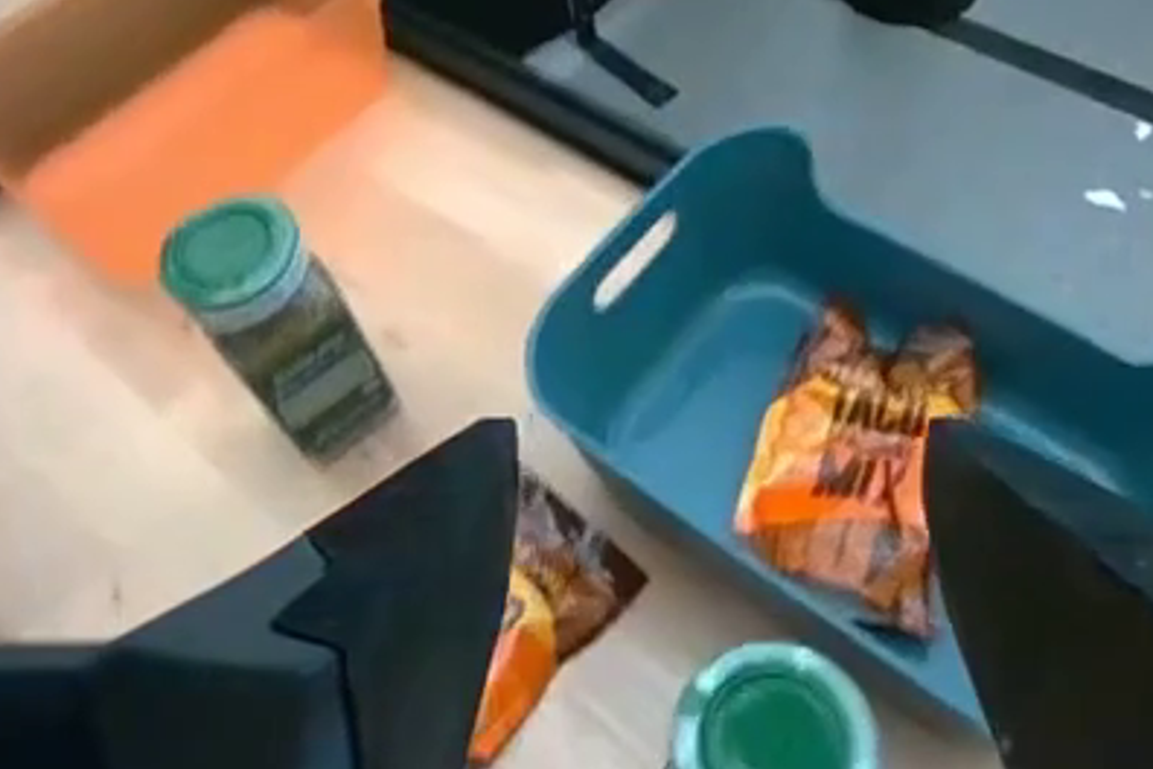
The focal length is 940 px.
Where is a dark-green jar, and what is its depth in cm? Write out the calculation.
Position in the image: (240, 272)
Endpoints: (230, 365), (330, 281)
Span in the image = sqrt((330 - 230)^2 + (365 - 281)^2) = 131 px
True span ≈ 4.2 cm
Depth = focal length * true span / span in the image = 940 * 4.2 / 131 = 30.1 cm
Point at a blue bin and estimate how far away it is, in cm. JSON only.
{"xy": [662, 353], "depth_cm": 37.1}
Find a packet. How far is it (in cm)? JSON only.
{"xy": [831, 505], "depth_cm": 32.2}
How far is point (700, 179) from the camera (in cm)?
34.1
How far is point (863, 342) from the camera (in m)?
0.36
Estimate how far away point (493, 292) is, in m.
0.41
